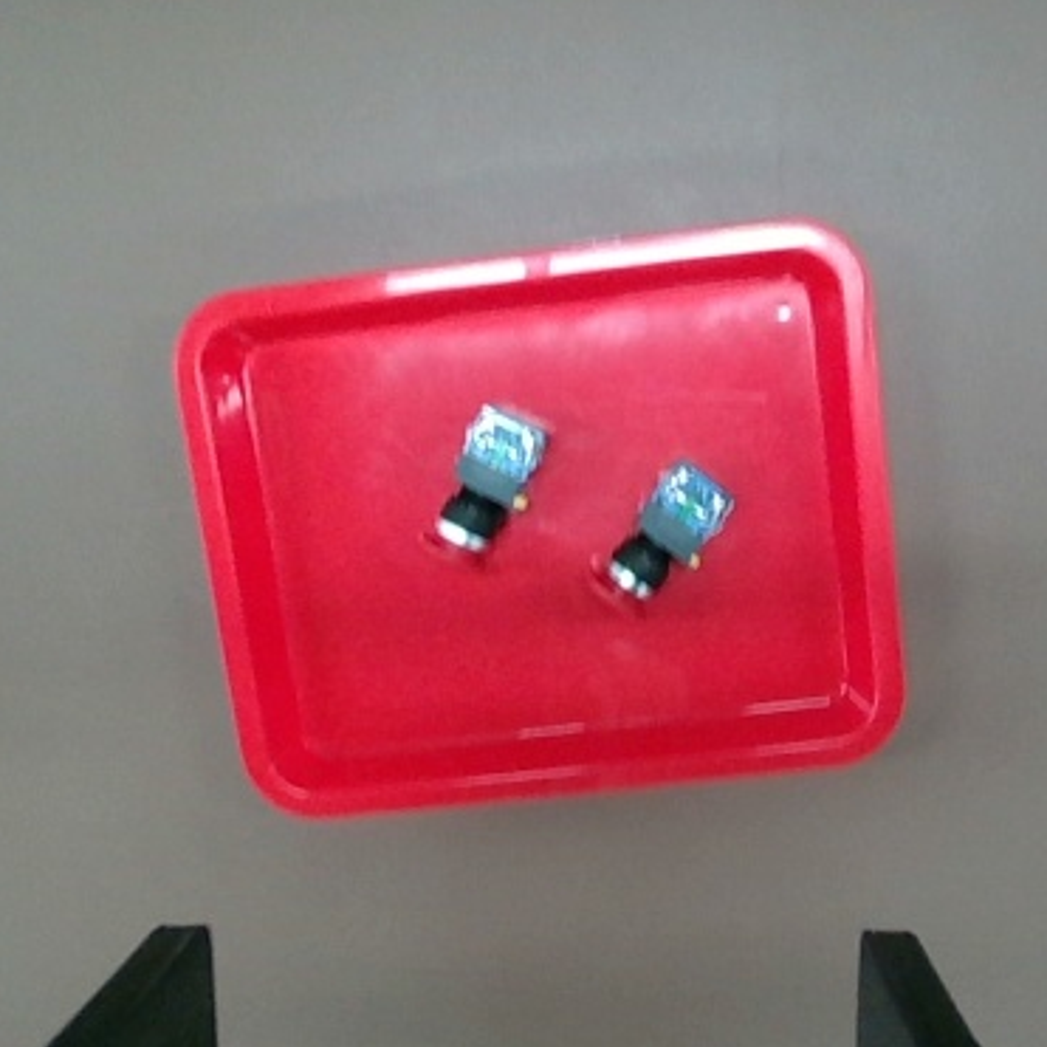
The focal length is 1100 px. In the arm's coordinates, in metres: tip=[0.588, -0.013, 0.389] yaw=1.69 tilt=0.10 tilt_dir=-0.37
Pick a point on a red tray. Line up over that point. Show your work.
Red tray: at (546, 712)
Where the gripper would land: (623, 536)
Gap right in the picture ≈ -0.043 m
Gap up in the picture ≈ -0.095 m
Picture right, in the arm's axes = (cos(yaw), sin(yaw)) = (cos(1.69), sin(1.69)) = (-0.119, 0.993)
Picture up, in the arm's axes = (-sin(yaw), cos(yaw)) = (-0.993, -0.119)
Move = gap right × picture right + gap up × picture up = -0.043 × (-0.119, 0.993) + (-0.095) × (-0.993, -0.119) = (0.099, -0.031) m
Goal = tip + move = (0.588, -0.013) + (0.099, -0.031) = (0.687, -0.044) m
Length of the move = √(0.099² + (-0.031)²) = 0.104 m
Already lined up (within 0.02 m)? 0.104 ≥ 0.02, so no
